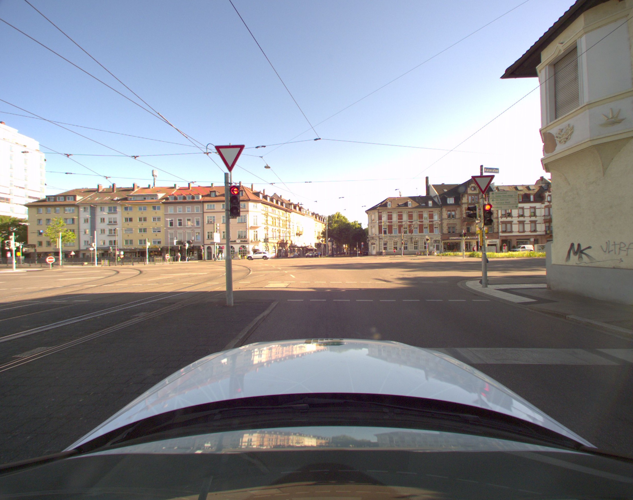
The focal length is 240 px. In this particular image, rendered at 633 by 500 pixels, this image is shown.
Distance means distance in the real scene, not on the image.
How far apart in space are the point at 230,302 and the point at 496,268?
17.4m

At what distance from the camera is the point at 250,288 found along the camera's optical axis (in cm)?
917

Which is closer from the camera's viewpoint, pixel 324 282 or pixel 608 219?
pixel 608 219

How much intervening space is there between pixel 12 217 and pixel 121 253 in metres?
45.0

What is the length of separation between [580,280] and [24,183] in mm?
128516

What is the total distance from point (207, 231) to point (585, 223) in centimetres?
6270

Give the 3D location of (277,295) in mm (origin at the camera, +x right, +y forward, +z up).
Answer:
(-1416, 7700, -1513)

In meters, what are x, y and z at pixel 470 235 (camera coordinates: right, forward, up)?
(35.16, 55.64, 3.02)

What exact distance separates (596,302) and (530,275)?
7747 mm

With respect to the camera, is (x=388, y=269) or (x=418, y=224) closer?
(x=388, y=269)

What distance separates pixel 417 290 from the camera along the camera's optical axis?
8.50 meters

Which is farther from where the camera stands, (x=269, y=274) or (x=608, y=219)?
(x=269, y=274)

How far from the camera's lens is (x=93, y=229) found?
2298 inches

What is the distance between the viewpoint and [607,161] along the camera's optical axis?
603 cm

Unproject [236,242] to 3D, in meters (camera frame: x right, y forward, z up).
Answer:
(-20.76, 58.12, 1.45)

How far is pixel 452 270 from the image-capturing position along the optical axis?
49.5 feet

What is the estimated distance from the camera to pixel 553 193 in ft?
24.5

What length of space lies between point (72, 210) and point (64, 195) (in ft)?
20.2

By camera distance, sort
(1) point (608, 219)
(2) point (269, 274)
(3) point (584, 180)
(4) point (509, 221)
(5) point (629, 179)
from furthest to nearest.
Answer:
(4) point (509, 221), (2) point (269, 274), (3) point (584, 180), (1) point (608, 219), (5) point (629, 179)

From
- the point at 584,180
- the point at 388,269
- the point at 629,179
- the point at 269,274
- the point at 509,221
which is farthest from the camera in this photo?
the point at 509,221

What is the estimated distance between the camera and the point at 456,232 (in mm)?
57265

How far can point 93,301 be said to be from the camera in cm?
721

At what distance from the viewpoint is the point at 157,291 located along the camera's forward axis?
350 inches
